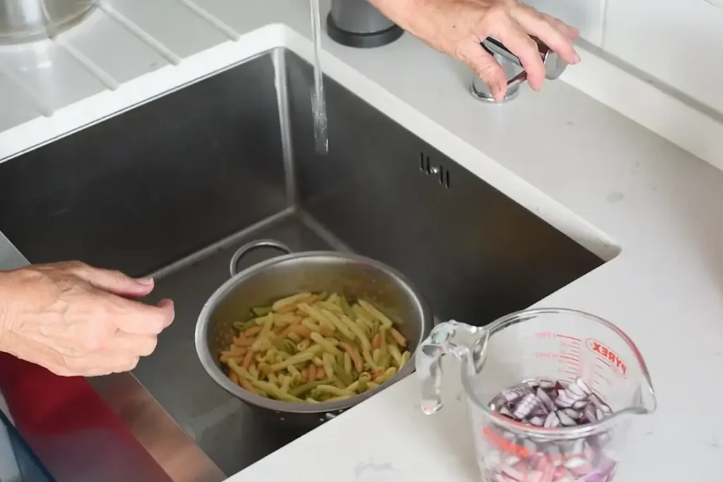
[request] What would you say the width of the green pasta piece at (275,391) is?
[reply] Approx. 0.01 m
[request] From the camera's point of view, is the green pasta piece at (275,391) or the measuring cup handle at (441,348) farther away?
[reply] The green pasta piece
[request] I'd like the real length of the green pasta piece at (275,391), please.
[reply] Approx. 0.05 m
